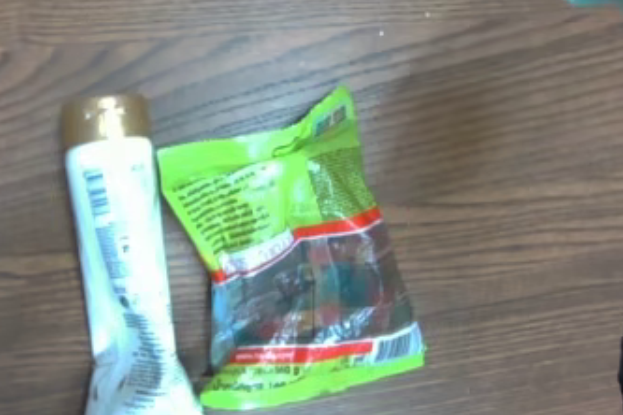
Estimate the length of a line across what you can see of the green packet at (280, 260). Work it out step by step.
Actual span ≈ 15.3 cm
Opposite edges: (244, 137), (319, 393)
Span in pixels = sqrt((319 - 244)^2 + (393 - 137)^2) = 267 px
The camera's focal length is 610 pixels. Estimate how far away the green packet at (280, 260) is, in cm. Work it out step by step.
Depth = focal length * actual span / span in pixels = 610 * 15.3 / 267 = 35.0 cm
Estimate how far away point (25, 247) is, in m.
0.348
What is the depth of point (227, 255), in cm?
33.8
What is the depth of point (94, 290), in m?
0.331
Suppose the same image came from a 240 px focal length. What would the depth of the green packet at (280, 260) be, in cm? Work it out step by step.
Depth = focal length * actual span / span in pixels = 240 * 15.3 / 267 = 13.8 cm
